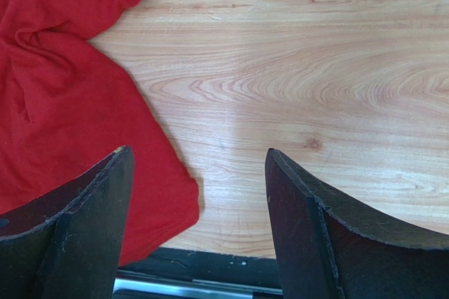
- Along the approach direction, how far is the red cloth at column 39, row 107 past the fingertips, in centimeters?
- About 15.2 cm.
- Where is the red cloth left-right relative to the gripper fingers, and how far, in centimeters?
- 16.3 cm to the left.
